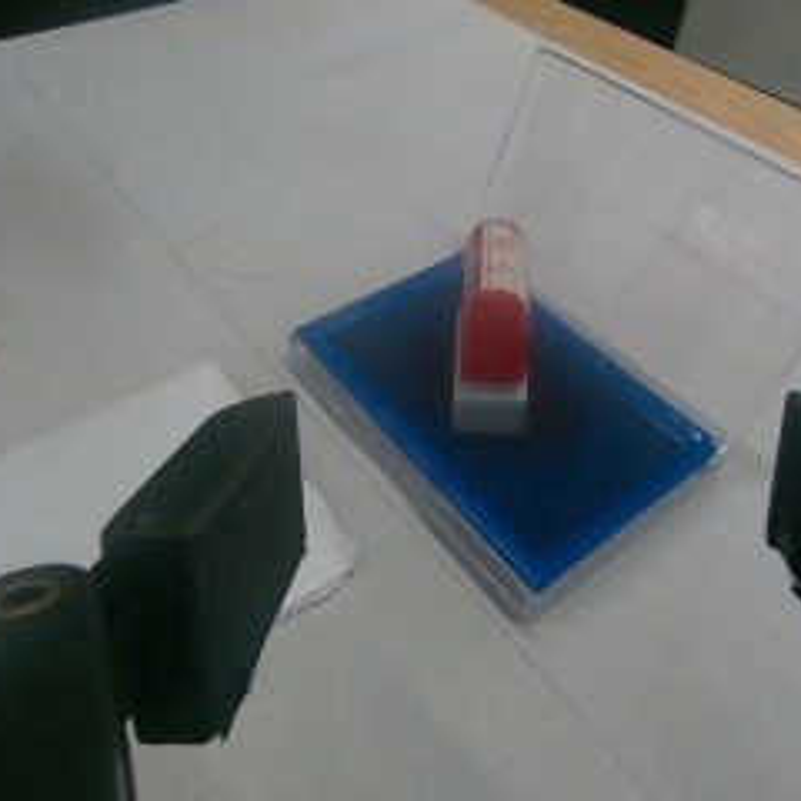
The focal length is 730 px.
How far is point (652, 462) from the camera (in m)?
0.23
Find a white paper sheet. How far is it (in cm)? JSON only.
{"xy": [18, 502], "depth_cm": 23.1}
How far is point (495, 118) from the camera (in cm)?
41.2
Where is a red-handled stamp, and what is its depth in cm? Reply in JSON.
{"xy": [495, 318], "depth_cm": 20.7}
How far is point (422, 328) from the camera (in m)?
0.27
